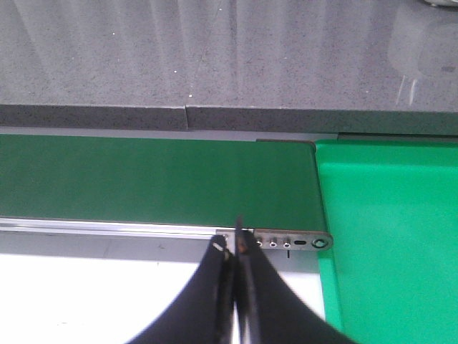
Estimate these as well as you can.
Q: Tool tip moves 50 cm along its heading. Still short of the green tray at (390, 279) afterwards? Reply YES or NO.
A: NO
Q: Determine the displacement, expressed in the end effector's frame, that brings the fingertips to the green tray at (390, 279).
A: Right 17.5 cm, down 18.6 cm, forward 22.5 cm
